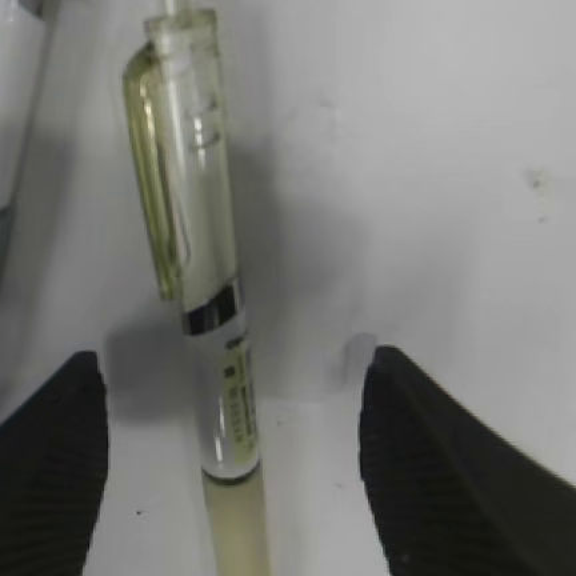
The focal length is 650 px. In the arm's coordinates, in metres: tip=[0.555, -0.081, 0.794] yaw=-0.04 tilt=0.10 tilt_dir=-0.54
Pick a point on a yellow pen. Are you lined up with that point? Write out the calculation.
Yellow pen: at (208, 338)
Where the gripper would land: (231, 368)
Gap right in the picture ≈ -0.005 m
Gap up in the picture ≈ 0.013 m
Picture right, in the arm's axes = (cos(yaw), sin(yaw)) = (cos(-0.04), sin(-0.04)) = (0.999, -0.040)
Picture up, in the arm's axes = (-sin(yaw), cos(yaw)) = (0.040, 0.999)
Move = gap right × picture right + gap up × picture up = -0.005 × (0.999, -0.040) + 0.013 × (0.040, 0.999) = (-0.004, 0.013) m
Target = tip + move = (0.555, -0.081) + (-0.004, 0.013) = (0.551, -0.068) m
Distance to move = √((-0.004)² + 0.013²) = 0.014 m
Lined up (within 0.02 m)? 0.014 < 0.02, so yes
